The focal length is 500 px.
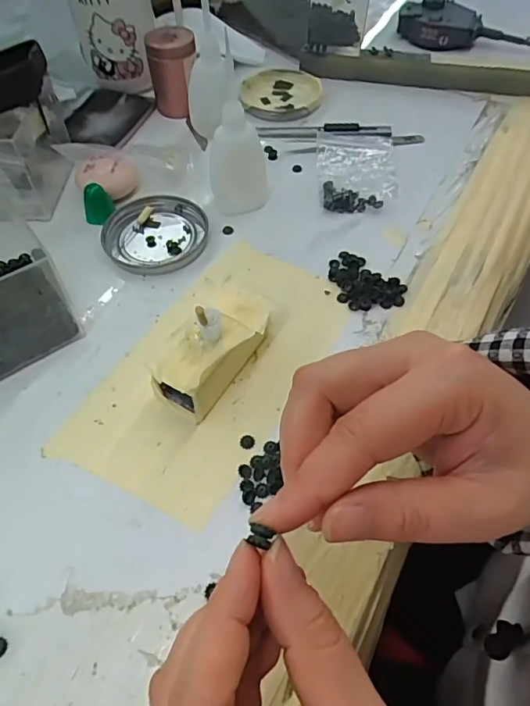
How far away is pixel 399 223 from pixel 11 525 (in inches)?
13.04

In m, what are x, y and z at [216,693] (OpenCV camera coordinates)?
(-0.013, 0.087, 0.127)

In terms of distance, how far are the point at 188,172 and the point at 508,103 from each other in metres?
0.323

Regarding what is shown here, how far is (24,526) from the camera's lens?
26.3 cm

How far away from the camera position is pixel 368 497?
15.5cm

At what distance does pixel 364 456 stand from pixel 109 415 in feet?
0.628

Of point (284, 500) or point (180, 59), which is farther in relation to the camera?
point (180, 59)

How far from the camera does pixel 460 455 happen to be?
16.9 centimetres

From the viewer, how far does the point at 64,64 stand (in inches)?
19.15

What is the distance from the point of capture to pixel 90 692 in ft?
0.723

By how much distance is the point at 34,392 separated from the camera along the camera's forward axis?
1.007 ft

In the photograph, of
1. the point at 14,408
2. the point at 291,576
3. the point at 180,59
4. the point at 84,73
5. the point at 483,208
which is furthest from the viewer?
the point at 84,73

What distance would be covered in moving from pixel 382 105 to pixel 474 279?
22.9 cm

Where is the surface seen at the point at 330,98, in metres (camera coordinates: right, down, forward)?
(0.065, -0.252, 0.489)

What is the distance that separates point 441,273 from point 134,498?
252mm

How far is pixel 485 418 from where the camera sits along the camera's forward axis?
0.161 metres

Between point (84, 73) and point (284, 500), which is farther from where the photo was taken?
point (84, 73)

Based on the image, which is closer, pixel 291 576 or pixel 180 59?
pixel 291 576

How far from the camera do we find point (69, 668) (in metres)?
0.225

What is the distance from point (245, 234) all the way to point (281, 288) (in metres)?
0.060

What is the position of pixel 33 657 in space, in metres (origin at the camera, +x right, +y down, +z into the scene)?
(-0.106, 0.140, 0.227)

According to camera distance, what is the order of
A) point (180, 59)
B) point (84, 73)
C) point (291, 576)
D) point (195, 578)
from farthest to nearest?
point (84, 73), point (180, 59), point (195, 578), point (291, 576)

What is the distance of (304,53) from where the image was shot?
0.506 meters
